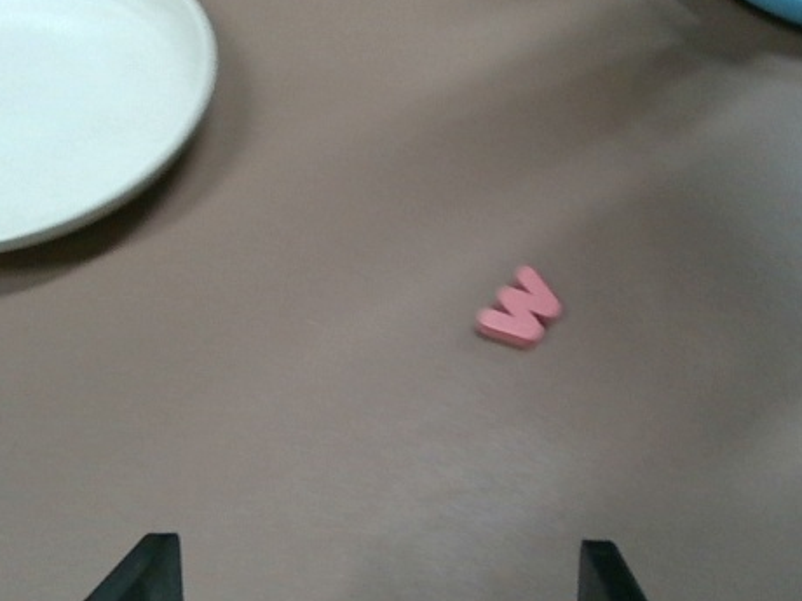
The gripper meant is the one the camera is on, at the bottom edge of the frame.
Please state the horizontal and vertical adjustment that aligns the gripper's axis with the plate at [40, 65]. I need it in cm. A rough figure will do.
left: 18cm, then up: 17cm
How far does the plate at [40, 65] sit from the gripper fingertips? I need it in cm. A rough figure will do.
30cm
